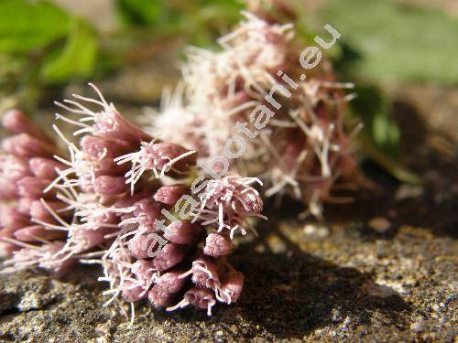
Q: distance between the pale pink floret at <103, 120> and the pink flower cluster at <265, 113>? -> Approximately 1.8 cm.
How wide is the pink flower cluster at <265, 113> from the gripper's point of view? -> I'd put it at 2.1 cm.
